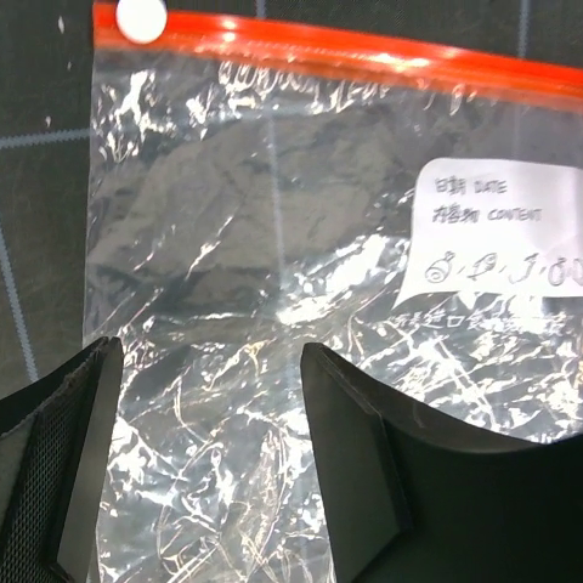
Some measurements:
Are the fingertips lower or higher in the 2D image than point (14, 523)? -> Higher.
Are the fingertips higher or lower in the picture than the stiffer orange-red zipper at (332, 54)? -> Lower.
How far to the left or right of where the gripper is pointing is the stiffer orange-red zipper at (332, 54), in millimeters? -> Right 45 mm.
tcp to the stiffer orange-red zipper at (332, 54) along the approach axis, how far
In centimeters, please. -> Approx. 9.8 cm.
